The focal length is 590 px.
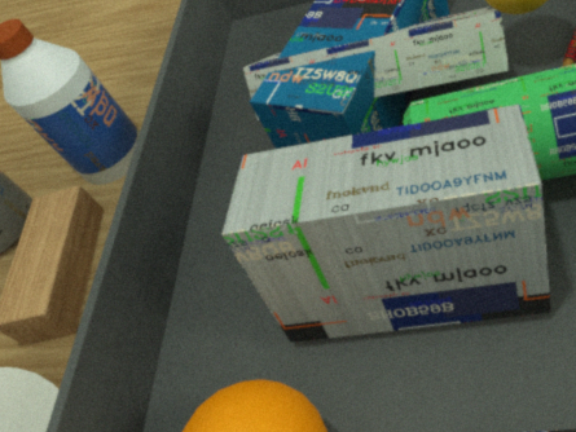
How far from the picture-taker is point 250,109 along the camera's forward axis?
0.524 meters

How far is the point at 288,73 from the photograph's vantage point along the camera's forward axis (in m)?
0.412

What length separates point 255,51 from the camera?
1.876 ft

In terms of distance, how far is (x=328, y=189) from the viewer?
29.7cm

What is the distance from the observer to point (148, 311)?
1.324 ft

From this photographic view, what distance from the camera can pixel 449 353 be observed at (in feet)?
1.101

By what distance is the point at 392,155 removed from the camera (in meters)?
0.298

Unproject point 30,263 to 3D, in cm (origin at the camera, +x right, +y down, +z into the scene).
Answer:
(-18.4, 3.3, 45.8)

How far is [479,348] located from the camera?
0.331 meters

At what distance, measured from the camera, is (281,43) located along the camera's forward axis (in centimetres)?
56.5
